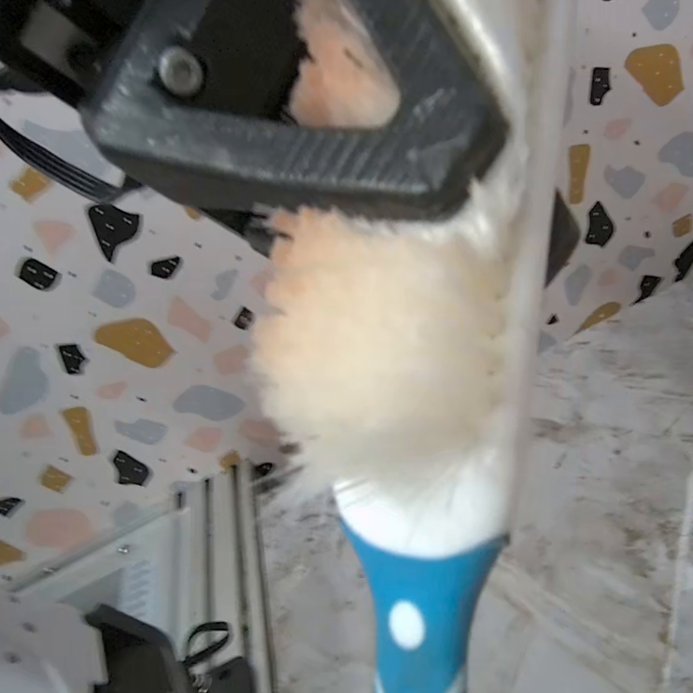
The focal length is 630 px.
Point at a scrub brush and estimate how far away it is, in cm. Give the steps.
Pixel: (401, 330)
Opposite edges: (261, 393), (525, 421)
Apparent size = √((525 − 261)² + (421 − 393)²) = 265 px
True size ≈ 3.9 cm
Distance from the camera = focal length × true size ÷ apparent size = 630 × 3.9 ÷ 265 = 9.3 cm
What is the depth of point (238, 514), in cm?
57.7
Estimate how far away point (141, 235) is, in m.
0.50
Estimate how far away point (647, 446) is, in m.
0.47
